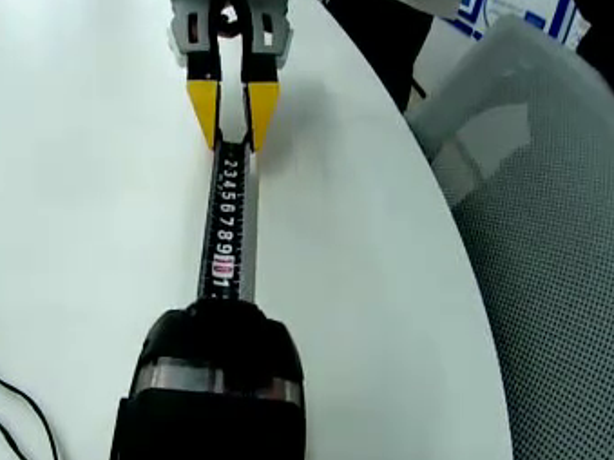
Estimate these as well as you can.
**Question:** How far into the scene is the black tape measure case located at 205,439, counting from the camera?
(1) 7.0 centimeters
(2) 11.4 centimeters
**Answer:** 1

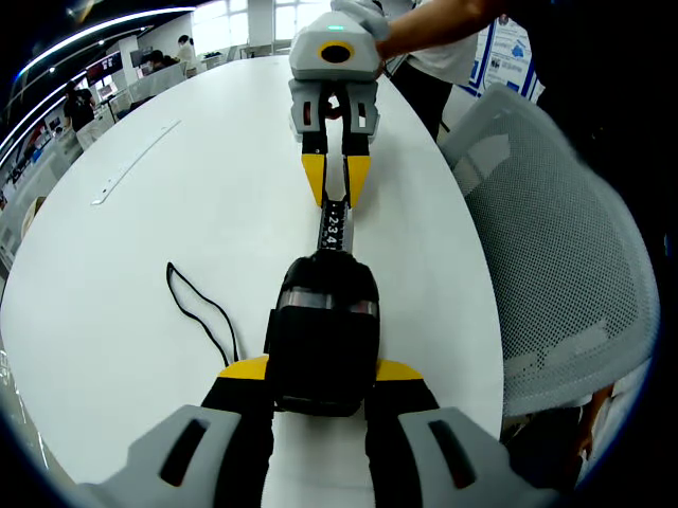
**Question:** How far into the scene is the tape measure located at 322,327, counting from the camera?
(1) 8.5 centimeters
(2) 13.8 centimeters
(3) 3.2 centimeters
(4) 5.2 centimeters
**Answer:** 1

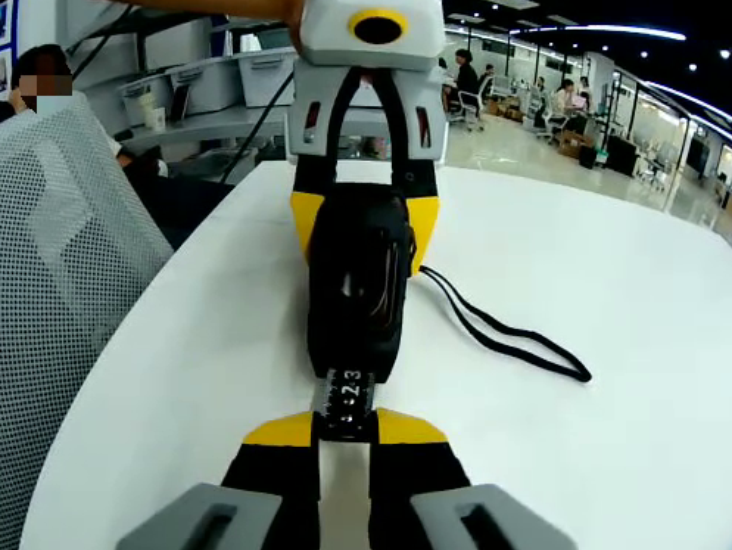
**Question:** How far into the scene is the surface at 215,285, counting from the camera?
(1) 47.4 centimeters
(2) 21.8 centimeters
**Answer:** 2

